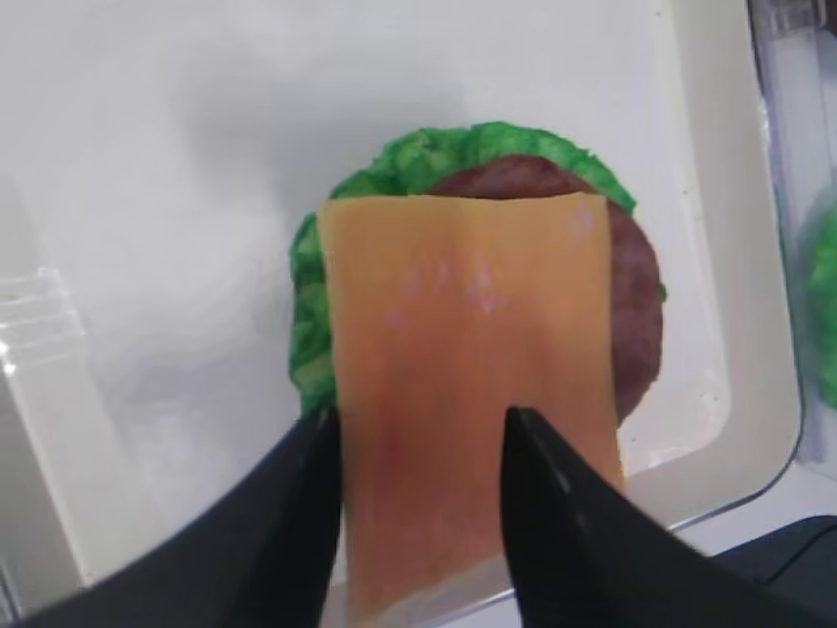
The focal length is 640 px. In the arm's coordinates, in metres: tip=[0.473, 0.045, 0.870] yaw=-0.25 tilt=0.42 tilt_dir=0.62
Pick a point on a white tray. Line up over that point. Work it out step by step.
White tray: pixel (175, 131)
Spot straight below the gripper: (421, 430)
Error right in the image: about -0.048 m
Error up in the image: about 0.067 m
Image right, in the arm's axes = (cos(yaw), sin(yaw)) = (cos(-0.25), sin(-0.25)) = (0.969, -0.247)
Image up, in the arm's axes = (-sin(yaw), cos(yaw)) = (0.247, 0.969)
Move = error right * image right + error up * image up = -0.048 * (0.969, -0.247) + 0.067 * (0.247, 0.969) = (-0.030, 0.077) m
New position = tip + move = (0.473, 0.045) + (-0.030, 0.077) = (0.443, 0.122) m
Distance to move = sqrt((-0.030)^2 + 0.077^2) = 0.083 m
Lined up before the move (within 0.02 m)? 0.083 >= 0.02, so no
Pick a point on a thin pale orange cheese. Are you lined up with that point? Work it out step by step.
Thin pale orange cheese: pixel (468, 304)
Spot straight below the gripper: (421, 430)
Error right in the image: about 0.012 m
Error up in the image: about 0.023 m
Image right, in the arm's axes = (cos(yaw), sin(yaw)) = (cos(-0.25), sin(-0.25)) = (0.969, -0.247)
Image up, in the arm's axes = (-sin(yaw), cos(yaw)) = (0.247, 0.969)
Move = error right * image right + error up * image up = 0.012 * (0.969, -0.247) + 0.023 * (0.247, 0.969) = (0.017, 0.019) m
New position = tip + move = (0.473, 0.045) + (0.017, 0.019) = (0.490, 0.064) m
Distance to move = sqrt(0.017^2 + 0.019^2) = 0.025 m
Lined up (within 0.02 m)? 0.025 >= 0.02, so no
